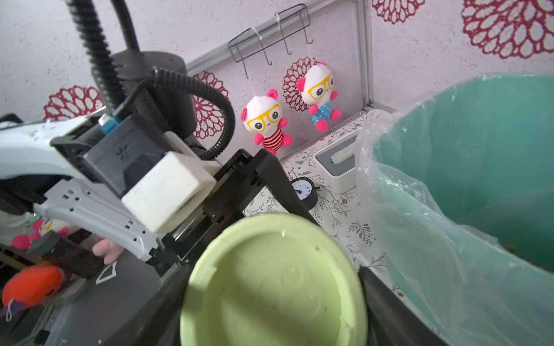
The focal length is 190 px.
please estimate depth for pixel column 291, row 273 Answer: 7.9 centimetres
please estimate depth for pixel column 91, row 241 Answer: 67.0 centimetres
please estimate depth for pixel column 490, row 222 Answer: 28.5 centimetres
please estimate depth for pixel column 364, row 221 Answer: 44.0 centimetres
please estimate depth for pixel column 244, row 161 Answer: 16.4 centimetres
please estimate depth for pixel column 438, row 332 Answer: 25.0 centimetres
